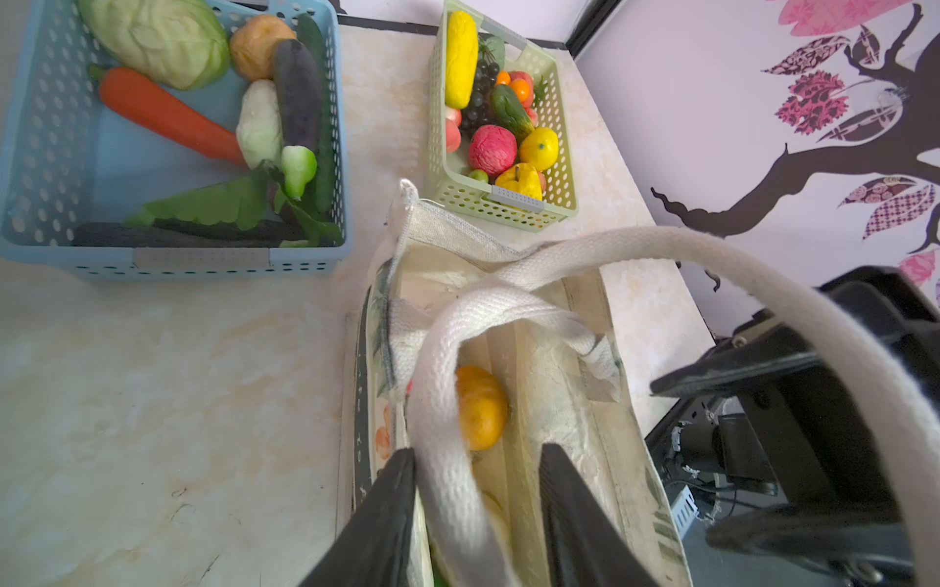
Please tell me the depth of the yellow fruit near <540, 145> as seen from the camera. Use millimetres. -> 444 millimetres.
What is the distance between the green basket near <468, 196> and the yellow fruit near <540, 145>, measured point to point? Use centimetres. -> Close to 12 centimetres.
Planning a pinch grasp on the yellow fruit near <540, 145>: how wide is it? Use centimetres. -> It's about 5 centimetres across.
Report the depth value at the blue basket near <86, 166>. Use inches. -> It's roughly 11 inches from the lens.
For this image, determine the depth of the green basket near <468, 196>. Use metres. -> Somewhere near 0.42 metres.
